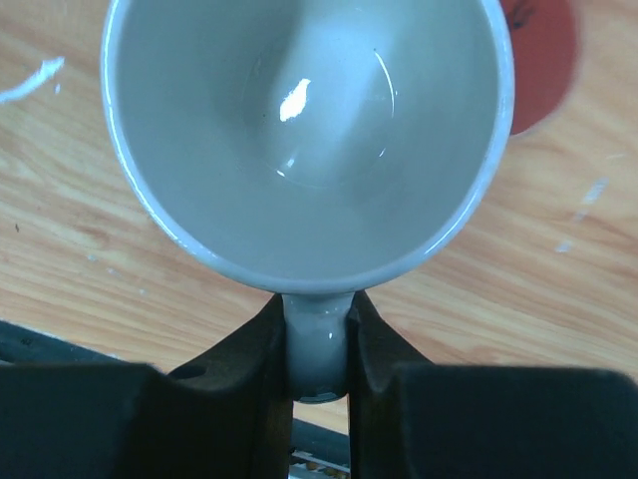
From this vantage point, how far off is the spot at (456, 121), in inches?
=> 4.0 inches.
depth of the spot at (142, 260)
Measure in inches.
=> 8.1 inches.
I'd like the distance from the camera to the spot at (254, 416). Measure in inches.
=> 2.4 inches.
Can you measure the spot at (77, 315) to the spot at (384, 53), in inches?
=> 7.2 inches.
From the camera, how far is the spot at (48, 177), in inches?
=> 7.6 inches.
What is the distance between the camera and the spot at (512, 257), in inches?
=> 8.5 inches.
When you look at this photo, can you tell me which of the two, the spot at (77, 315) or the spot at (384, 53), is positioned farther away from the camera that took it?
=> The spot at (77, 315).
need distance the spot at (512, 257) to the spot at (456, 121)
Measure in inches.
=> 5.4 inches.
